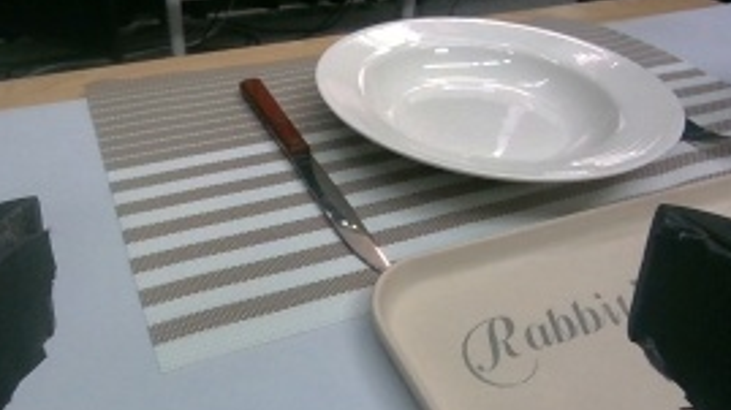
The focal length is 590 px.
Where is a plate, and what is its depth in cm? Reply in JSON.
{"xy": [501, 96], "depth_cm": 40.5}
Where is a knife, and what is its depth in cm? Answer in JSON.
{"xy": [316, 172], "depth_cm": 33.6}
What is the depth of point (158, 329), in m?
0.250
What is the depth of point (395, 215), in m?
0.310
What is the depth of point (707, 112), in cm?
40.2
